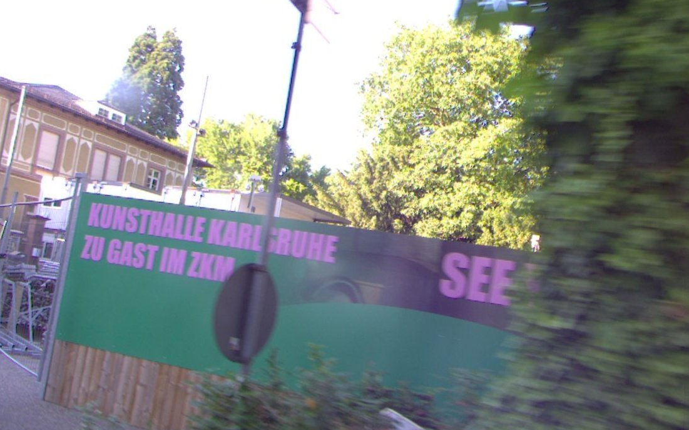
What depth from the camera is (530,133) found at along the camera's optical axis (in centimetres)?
224

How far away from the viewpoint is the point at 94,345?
611 centimetres

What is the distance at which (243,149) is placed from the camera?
67291 mm

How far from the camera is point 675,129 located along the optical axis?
1.97 meters

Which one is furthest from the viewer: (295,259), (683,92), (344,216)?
(344,216)

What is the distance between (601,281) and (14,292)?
10069mm

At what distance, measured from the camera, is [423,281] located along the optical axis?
5.09 metres

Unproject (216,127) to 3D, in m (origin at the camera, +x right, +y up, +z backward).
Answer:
(-13.23, 8.76, -67.39)

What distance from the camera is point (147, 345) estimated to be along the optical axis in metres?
5.88

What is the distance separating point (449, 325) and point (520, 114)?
3132mm

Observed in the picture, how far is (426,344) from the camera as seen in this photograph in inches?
197

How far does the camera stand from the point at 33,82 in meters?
42.8

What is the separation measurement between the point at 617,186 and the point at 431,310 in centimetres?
315

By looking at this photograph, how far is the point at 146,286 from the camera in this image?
19.8 ft

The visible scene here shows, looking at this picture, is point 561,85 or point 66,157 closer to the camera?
point 561,85

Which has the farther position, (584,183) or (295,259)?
(295,259)

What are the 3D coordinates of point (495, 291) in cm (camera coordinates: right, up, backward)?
(123, -60, -490)

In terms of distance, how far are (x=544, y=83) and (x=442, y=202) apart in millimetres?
32375

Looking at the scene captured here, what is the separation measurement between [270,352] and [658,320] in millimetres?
3484

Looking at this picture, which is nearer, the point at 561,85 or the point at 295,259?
the point at 561,85

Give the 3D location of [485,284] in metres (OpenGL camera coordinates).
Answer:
(1.15, -0.54, -4.92)

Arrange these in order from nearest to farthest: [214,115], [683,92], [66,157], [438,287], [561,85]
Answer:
[683,92] < [561,85] < [438,287] < [66,157] < [214,115]

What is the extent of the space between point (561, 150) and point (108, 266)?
510cm
